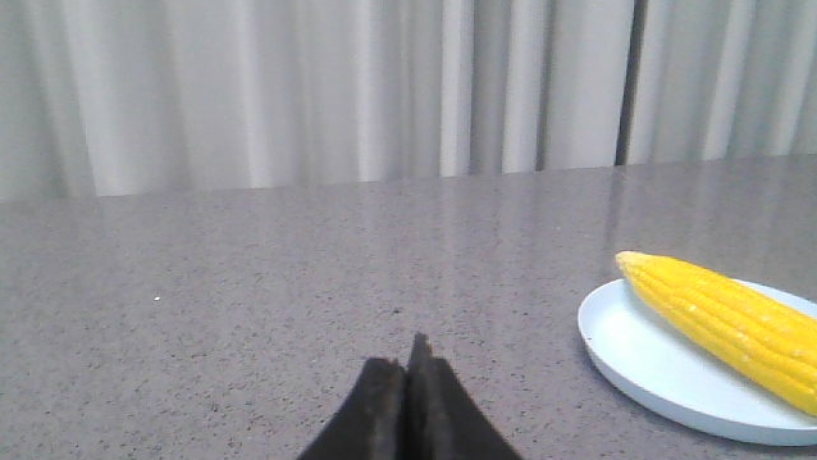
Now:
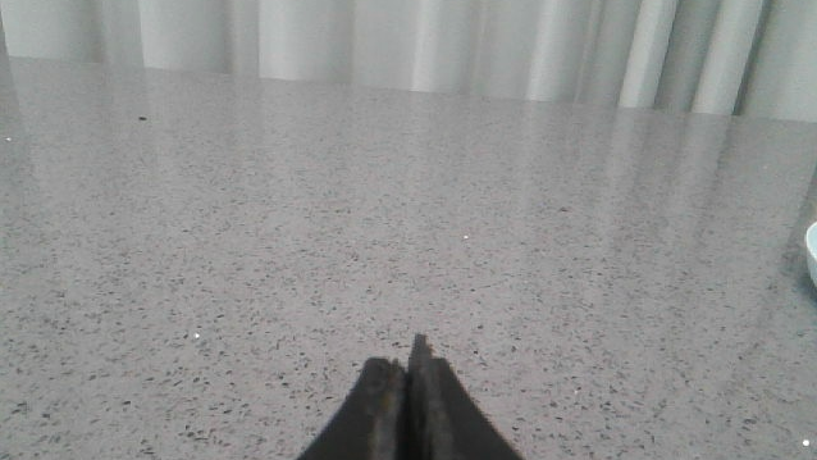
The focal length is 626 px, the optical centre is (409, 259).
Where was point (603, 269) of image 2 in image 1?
hidden
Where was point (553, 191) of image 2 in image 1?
[387, 291]
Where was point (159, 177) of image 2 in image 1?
[10, 351]
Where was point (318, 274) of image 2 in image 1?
[181, 438]
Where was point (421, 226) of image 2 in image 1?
[272, 357]
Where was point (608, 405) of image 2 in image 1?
out of view
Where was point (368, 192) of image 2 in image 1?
[220, 327]
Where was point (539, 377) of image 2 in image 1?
out of view
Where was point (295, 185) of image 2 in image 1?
[148, 333]
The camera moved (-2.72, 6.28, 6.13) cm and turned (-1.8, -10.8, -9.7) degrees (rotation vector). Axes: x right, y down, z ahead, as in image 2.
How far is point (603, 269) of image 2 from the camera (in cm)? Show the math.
Match in image 1: hidden, so can't triangulate
Depth ≈ 33.7 cm
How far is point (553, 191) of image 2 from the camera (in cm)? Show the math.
Match in image 1: (387, 291)
Lens distortion: small
With the camera's turn undone = (387, 291) rotated by (1.8, 10.8, 9.7) degrees = (502, 277)
Disparity in y = 277 − 191 = 86 px
Pixels from centre = 277 − 259 = 18 px
Depth = (focal length × move down − pixels from centre × move ahead) ÷ disparity = (626 × 6.28 − 18 × 6.13) ÷ 86 = (3931.28 − 110.34) ÷ 86 = 3820.94 ÷ 86 = 44.4 cm
